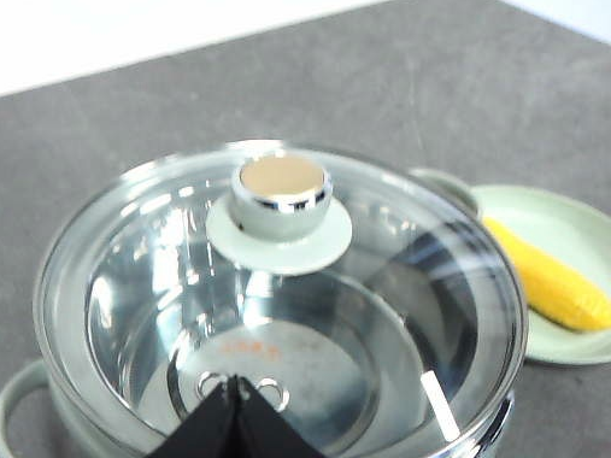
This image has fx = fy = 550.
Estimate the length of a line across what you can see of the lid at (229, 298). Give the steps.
Real size ≈ 23.8 cm
Edge pixels: (41, 278), (523, 331)
Apparent size = √((523 − 41)² + (331 − 278)²) = 485 px
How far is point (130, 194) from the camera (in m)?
0.332
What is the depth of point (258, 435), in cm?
9.9
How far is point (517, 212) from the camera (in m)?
0.518
